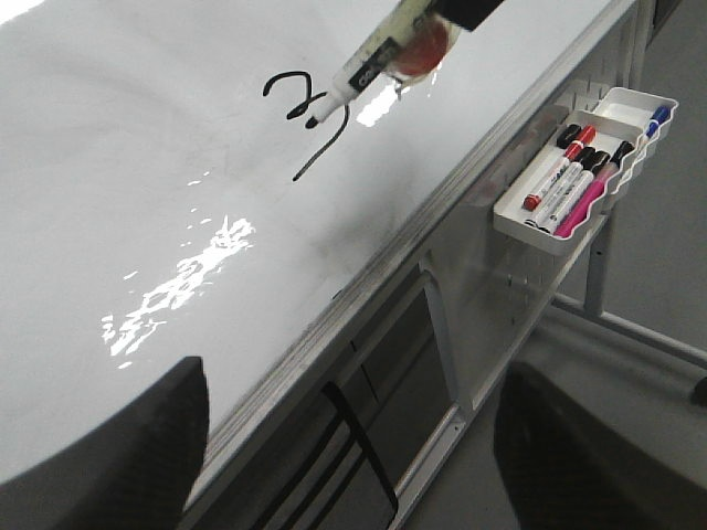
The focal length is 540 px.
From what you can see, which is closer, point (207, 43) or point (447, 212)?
point (207, 43)

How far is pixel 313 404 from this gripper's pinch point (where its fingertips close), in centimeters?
32.5

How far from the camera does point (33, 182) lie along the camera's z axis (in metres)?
0.285

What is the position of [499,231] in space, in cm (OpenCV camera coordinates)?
(15.3, -1.2, 57.3)

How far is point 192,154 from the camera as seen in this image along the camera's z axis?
0.325 meters

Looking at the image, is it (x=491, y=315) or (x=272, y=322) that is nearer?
(x=272, y=322)

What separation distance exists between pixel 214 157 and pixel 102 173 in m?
0.063

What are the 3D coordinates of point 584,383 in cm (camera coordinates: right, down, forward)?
(48.9, 29.9, 116.4)

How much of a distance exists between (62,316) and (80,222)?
0.163 ft

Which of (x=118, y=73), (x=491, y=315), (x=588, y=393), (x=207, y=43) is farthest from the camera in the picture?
(x=588, y=393)

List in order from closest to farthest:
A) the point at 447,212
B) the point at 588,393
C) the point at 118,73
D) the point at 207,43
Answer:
the point at 118,73
the point at 207,43
the point at 447,212
the point at 588,393

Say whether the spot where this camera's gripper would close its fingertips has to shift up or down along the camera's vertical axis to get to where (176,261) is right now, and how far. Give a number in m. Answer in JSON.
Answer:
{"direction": "up", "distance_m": 0.023}

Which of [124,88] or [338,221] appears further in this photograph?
[338,221]

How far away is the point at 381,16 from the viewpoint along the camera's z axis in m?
0.401

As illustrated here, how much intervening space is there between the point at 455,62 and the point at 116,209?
0.275m

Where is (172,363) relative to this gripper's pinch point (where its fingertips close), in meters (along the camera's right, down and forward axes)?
(-0.100, 0.034, 0.186)

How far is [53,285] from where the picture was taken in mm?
282

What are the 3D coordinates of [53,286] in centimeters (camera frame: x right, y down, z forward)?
(-15.4, 2.2, 28.2)

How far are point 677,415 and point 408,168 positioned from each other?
983 mm

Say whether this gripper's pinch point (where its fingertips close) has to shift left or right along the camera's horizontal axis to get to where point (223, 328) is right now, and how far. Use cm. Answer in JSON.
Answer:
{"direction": "left", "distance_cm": 7.6}

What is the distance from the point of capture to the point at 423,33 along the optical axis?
23.2cm

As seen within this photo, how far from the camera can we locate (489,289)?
636mm

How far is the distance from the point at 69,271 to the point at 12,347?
0.044m

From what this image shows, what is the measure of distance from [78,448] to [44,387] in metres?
0.233

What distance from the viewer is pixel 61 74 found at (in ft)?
0.978

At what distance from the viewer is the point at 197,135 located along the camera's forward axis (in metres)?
0.327

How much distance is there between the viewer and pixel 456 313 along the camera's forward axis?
57.5 cm
